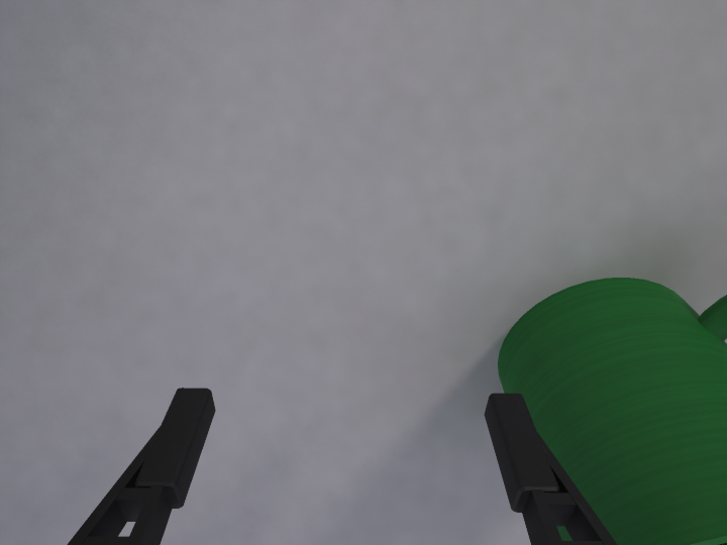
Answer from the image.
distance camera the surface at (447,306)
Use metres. 0.176 m
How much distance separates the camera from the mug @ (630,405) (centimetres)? 12.4 cm
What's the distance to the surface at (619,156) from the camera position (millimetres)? 143 mm
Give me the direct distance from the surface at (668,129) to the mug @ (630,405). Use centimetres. 8.4 cm
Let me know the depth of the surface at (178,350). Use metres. 0.193 m
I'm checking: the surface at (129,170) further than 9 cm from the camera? Yes
